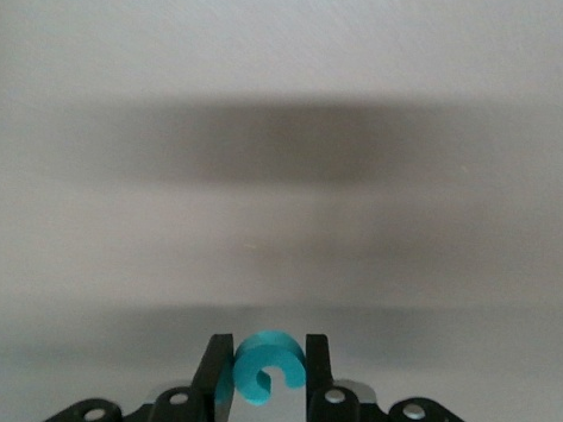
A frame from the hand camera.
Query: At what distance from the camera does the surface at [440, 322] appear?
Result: Approx. 18.6 cm.
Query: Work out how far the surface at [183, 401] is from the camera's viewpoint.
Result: Approx. 11.9 cm.
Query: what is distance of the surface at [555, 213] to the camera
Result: Approx. 16.7 cm.
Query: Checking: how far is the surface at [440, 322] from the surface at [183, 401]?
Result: Approx. 11.1 cm.
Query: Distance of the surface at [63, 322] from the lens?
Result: Approx. 19.2 cm.
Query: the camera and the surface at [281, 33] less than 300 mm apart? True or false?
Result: True.
